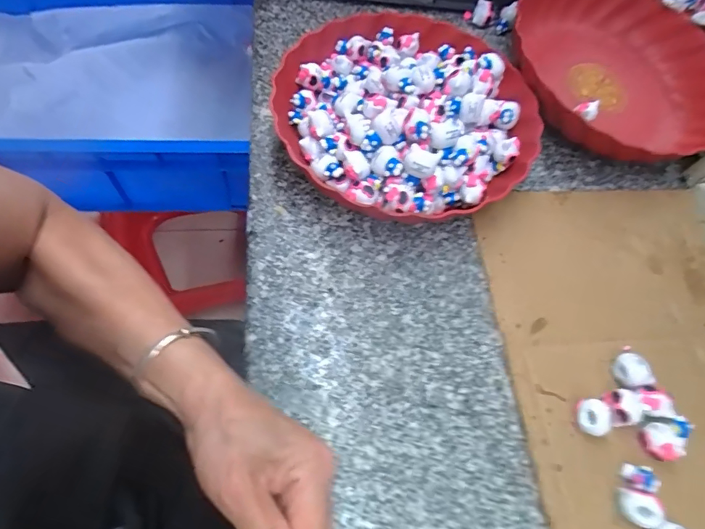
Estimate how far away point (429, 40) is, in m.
0.395
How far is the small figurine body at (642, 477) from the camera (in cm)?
32.0
